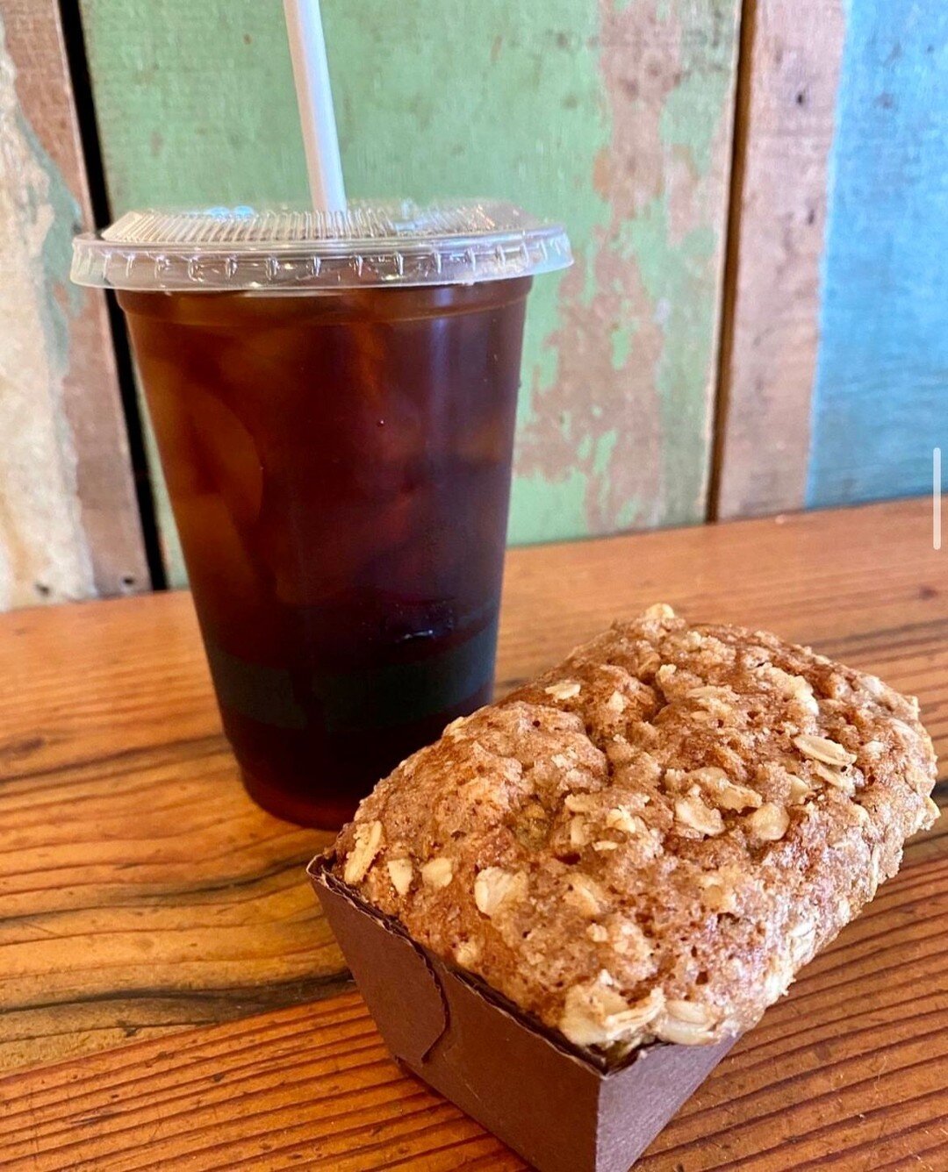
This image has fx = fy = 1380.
The camera sees the baked golden crust @ 650,830 at a depth of 232 millimeters.
The camera sees the clear plastic cup @ 335,464 at a depth of 281 millimeters.
The camera sees the plastic cup lid @ 321,248 at a depth of 262 millimeters.
The camera sees pixel 829,720 at a depth of 257 millimeters.
The camera sees pixel 378,59 at a depth of 387 millimeters.
The camera sees pixel 696,820 at a depth of 233 millimeters.
